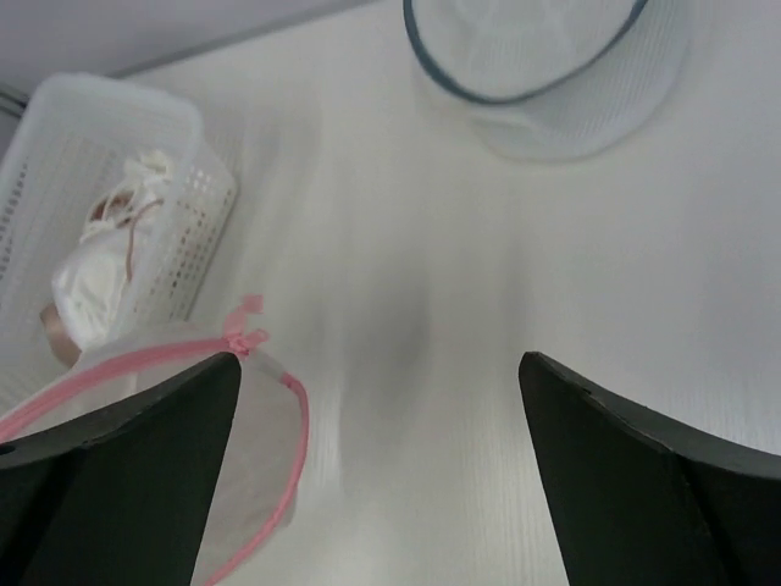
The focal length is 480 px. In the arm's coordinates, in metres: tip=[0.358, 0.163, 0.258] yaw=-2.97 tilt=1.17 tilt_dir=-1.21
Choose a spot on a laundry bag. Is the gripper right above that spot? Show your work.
Laundry bag: pixel (115, 375)
Going straight down, the gripper lands at: (506, 398)
Offset right in the picture ≈ -0.120 m
Offset up in the picture ≈ -0.001 m
Picture right, in the arm's axes = (cos(yaw), sin(yaw)) = (cos(-2.97), sin(-2.97)) = (-0.985, -0.171)
Picture up, in the arm's axes = (-sin(yaw), cos(yaw)) = (0.171, -0.985)
Move = offset right × picture right + offset up × picture up = -0.120 × (-0.985, -0.171) + (-0.001) × (0.171, -0.985) = (0.118, 0.022) m
Goal = tip + move = (0.358, 0.163) + (0.118, 0.022) = (0.476, 0.185) m
Length of the move = √(0.118² + 0.022²) = 0.120 m
Lined up (within 0.02 m)? 0.120 ≥ 0.02, so no
